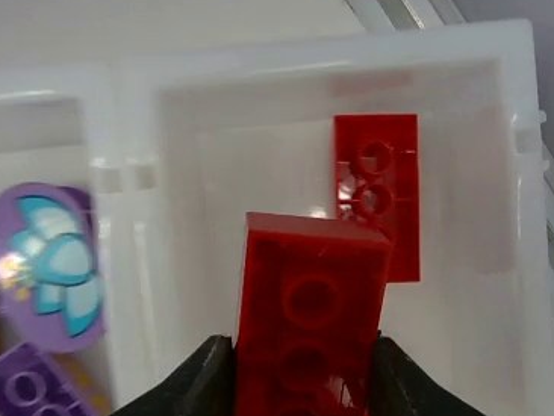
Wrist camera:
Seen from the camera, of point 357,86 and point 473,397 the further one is point 473,397.
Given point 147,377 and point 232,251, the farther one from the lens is point 232,251.
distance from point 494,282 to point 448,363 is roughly 6.5 centimetres
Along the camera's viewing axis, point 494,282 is 19.4 centimetres out.
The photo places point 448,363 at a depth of 24.4 centimetres.
